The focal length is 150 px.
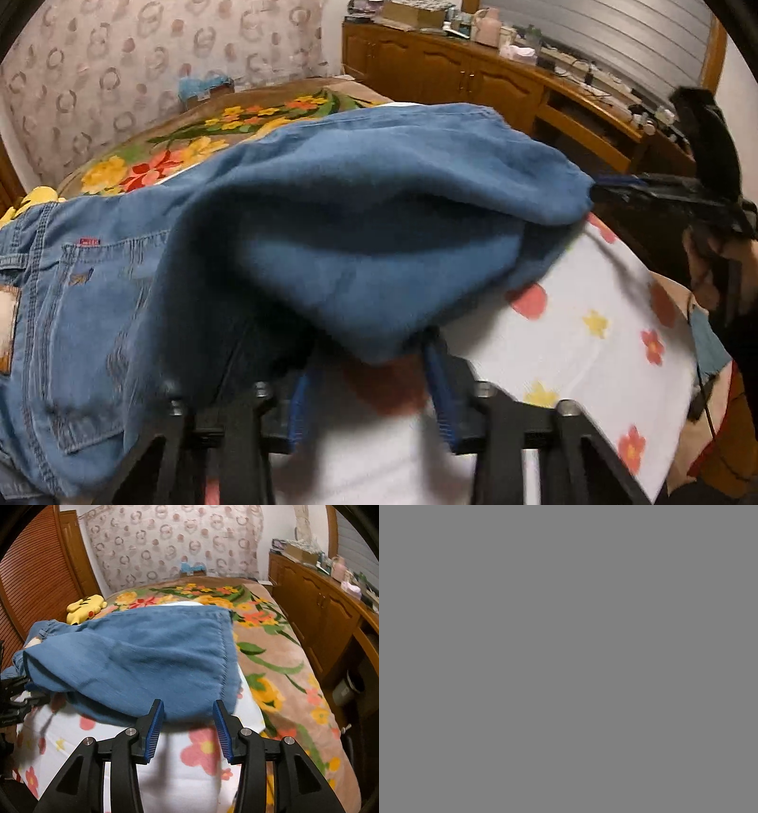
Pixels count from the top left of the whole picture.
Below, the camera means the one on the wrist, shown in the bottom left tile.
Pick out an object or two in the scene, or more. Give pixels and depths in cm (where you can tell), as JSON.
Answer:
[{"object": "yellow plush toy", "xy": [86, 607], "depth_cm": 92.4}, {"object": "wooden cabinet", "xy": [317, 607]}, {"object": "louvred wooden door", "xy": [32, 573]}, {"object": "floral blanket", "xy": [274, 655], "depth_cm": 54.4}, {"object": "white flowered sheet", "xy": [201, 747]}]

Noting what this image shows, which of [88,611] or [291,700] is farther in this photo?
[88,611]

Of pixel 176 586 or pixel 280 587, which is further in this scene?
pixel 280 587

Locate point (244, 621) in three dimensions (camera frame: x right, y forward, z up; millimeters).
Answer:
(280, 728, 193)

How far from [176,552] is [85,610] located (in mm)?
1327

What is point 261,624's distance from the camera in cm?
69.8

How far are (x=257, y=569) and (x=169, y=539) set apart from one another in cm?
115.4

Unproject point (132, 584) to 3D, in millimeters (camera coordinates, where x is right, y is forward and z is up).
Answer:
(-802, 1897, 1081)

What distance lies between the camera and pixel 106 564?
5.328ft

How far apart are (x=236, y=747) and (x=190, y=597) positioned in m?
1.030

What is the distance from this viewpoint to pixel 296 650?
1.812ft

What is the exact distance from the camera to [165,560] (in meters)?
1.657

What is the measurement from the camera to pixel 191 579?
1221 mm

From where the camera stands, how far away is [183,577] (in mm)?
1614

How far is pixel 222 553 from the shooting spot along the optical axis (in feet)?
5.035

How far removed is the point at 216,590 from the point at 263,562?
1.145 metres

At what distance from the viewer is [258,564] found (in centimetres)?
152.5

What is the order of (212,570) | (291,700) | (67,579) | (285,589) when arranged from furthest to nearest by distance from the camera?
(212,570) → (285,589) → (67,579) → (291,700)
